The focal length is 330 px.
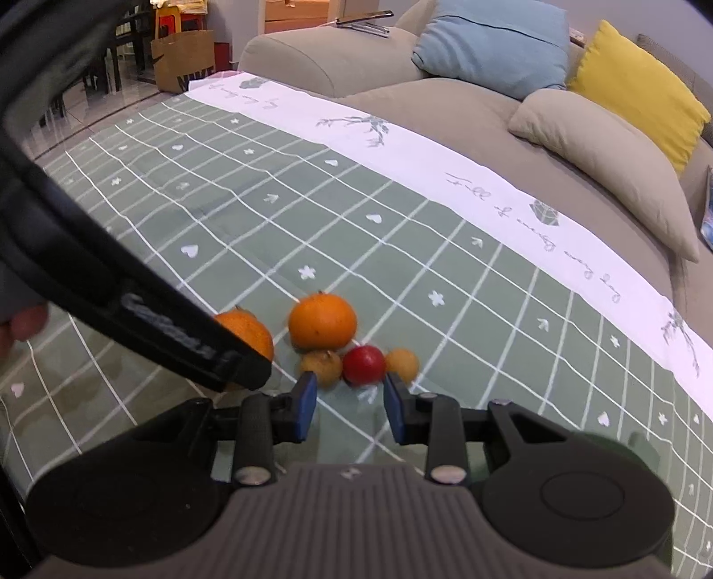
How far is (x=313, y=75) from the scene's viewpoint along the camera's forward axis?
1.838ft

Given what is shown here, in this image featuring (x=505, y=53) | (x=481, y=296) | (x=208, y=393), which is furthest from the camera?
(x=505, y=53)

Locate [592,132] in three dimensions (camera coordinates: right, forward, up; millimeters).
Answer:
(441, 436, 308)

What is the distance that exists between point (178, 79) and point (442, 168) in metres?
1.75

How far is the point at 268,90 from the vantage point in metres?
0.51

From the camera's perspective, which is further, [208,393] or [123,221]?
[123,221]

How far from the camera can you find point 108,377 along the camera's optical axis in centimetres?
18.9

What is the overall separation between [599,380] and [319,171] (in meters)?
0.36

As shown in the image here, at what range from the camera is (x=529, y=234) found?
347 mm

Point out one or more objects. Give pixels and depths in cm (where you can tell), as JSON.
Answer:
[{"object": "red fruit", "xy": [364, 365], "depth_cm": 20.2}, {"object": "held orange", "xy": [247, 332]}]

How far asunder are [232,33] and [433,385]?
2296 mm

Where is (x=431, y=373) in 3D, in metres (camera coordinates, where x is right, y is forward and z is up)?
(0.055, 0.228, -0.051)

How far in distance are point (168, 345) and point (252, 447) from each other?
33 mm

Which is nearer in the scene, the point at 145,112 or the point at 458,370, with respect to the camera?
the point at 458,370

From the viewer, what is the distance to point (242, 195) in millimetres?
316

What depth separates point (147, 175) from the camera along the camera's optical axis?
1.071ft

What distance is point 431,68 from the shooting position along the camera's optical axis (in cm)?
73.2

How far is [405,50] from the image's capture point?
0.72m
